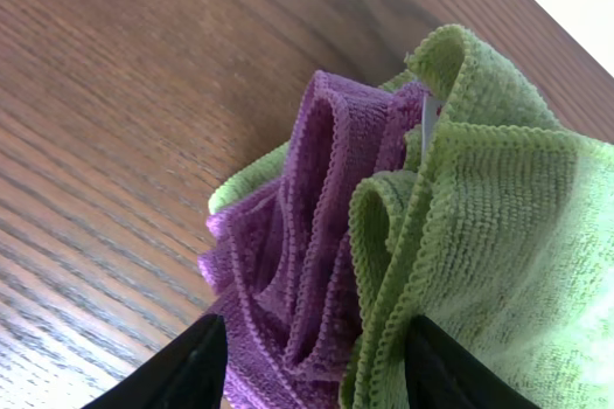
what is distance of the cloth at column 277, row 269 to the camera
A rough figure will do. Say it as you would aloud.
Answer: Thirteen centimetres
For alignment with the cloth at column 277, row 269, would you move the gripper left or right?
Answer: Left
